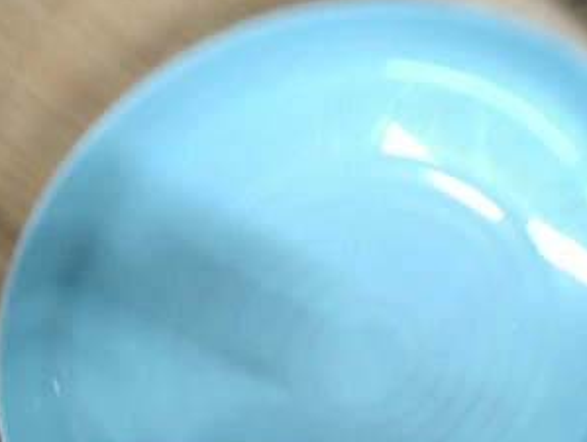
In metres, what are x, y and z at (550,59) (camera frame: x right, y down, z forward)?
(0.059, -0.037, 0.174)

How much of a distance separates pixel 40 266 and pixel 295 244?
6.4 centimetres

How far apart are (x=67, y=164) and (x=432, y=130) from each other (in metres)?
0.087

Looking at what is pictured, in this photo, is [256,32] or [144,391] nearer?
[256,32]

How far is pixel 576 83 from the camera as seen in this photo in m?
0.177

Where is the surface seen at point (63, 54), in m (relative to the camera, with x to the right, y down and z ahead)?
(-0.053, -0.038, 0.178)

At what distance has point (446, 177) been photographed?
198 mm

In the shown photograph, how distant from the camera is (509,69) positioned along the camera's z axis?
179 millimetres

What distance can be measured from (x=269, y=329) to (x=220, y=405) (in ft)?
0.087

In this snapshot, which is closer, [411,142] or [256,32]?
[256,32]

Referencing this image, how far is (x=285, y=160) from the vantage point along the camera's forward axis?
7.48 inches

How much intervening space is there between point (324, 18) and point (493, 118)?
0.051m

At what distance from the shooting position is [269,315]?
0.674ft

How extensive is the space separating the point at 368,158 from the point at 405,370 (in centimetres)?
6.3

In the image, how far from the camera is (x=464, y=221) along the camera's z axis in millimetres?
203

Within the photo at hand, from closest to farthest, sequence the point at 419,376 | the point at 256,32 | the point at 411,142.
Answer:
the point at 256,32, the point at 411,142, the point at 419,376

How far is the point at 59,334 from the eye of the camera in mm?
190

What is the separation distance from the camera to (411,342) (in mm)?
211

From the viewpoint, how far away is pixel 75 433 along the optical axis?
0.201 meters

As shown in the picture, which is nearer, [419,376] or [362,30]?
[362,30]

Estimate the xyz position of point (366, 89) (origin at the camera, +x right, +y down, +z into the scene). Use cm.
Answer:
(1.7, -3.1, 18.2)

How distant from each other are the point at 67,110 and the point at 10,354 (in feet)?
0.190

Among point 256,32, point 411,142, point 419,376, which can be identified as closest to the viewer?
point 256,32
